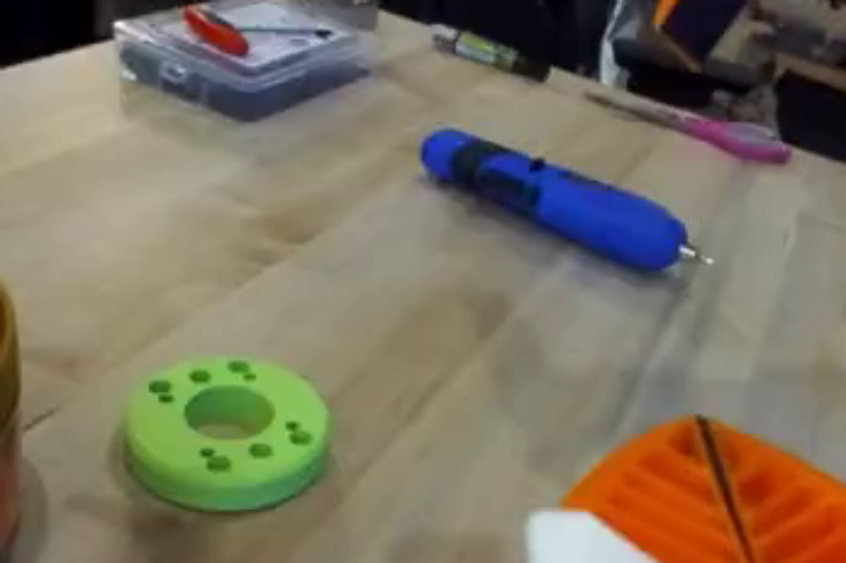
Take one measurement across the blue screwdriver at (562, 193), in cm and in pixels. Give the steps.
Physical size ≈ 4.4 cm
Edge pixels: (548, 230), (571, 171)
Apparent size = √((571 − 548)² + (230 − 171)²) = 63 px
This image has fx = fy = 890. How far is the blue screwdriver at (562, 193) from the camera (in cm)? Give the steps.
Distance from the camera = focal length × physical size ÷ apparent size = 890 × 4.4 ÷ 63 = 62.2 cm
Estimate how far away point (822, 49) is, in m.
1.88
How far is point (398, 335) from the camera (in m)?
0.50
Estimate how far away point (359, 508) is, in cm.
39.1
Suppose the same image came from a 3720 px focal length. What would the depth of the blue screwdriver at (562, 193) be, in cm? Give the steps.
Distance from the camera = focal length × physical size ÷ apparent size = 3720 × 4.4 ÷ 63 = 259.8 cm
